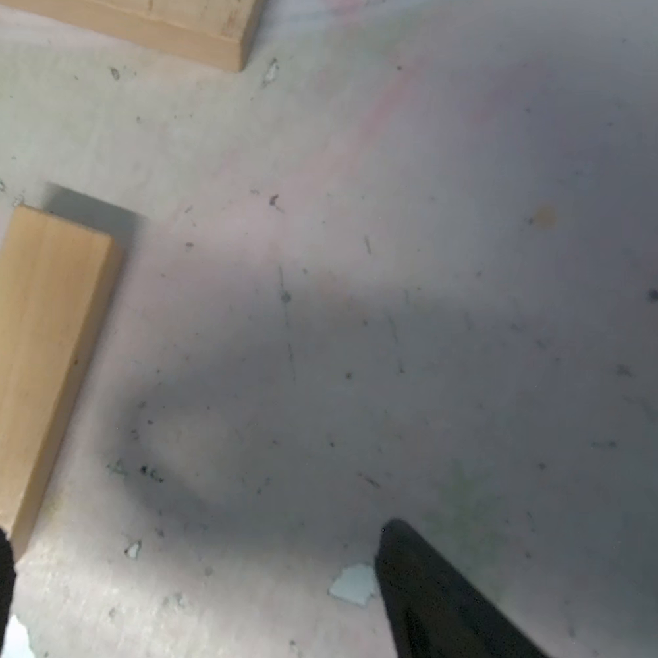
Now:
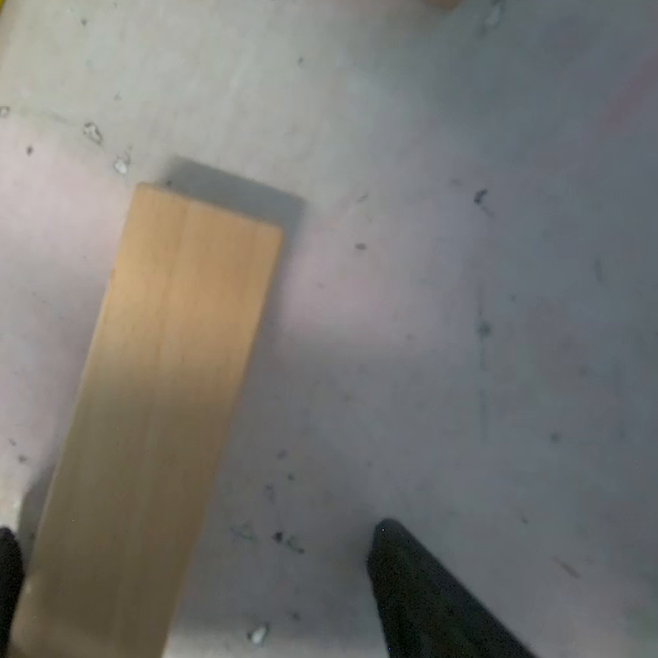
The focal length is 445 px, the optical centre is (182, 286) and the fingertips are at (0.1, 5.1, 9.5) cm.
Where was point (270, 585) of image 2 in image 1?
[139, 509]
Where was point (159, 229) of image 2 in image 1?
[27, 236]
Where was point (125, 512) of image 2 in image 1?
out of view
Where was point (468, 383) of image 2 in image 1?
[278, 339]
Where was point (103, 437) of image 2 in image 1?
out of view
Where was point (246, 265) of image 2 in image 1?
[84, 259]
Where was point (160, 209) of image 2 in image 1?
[28, 222]
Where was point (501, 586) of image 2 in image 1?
[320, 499]
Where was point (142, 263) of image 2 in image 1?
[13, 261]
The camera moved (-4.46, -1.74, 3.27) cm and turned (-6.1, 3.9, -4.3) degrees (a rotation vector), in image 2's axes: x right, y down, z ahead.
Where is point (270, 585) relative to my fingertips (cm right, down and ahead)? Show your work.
Same point in image 1: (139, 509)
Lens distortion: small
Without the rotation = (139, 509) rotated by (6.1, -3.9, 4.3) degrees = (96, 450)
Disparity in x = 96 - 270 = -174 px
Pixels from centre = 96 - 182 = -86 px
Depth = (focal length * move right - pixels from centre * move ahead) / disparity = (445 * (-4.46) - (-86) * 3.27) / (-174) = (-1984.7 - (-281.22)) / (-174) = -1703.48 / (-174) = 9.8 cm
Right of the camera ~ 1.9 cm
Down from the camera ~ 6.1 cm
From the fingertips = (right, down, depth) - fingertips = (1.9, 6.1, 9.8) - (0.1, 5.1, 9.5) = (1.8, 1.0, 0.3) cm
Would closing now pinch that exact spot? maybe
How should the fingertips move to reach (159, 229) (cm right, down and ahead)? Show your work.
Same point in image 1: (27, 236)
Lens distortion: small
Without the rotation = (27, 236) rotated by (6.1, -3.9, 4.3) degrees = (-5, 172)
Disparity in x = -5 - 159 = -164 px
Pixels from centre = -5 - 182 = -187 px
Depth = (focal length * move right - pixels from centre * move ahead) / disparity = (445 * (-4.46) - (-187) * 3.27) / (-164) = (-1984.7 - (-611.49)) / (-164) = -1373.21 / (-164) = 8.4 cm
Right of the camera = (x - centre x) * depth / focal length = (159 - 182) * 8.4 / 445 = -0.4 cm
Down from the camera = (y - centre y) * depth / focal length = (229 - 286) * 8.4 / 445 = -1.1 cm
From the fingertips = (right, down, depth) - fingertips = (-0.4, -1.1, 8.4) - (0.1, 5.1, 9.5) = (-0.5, -6.2, -1.1) cm
Would closing now pinch that exact spot? no
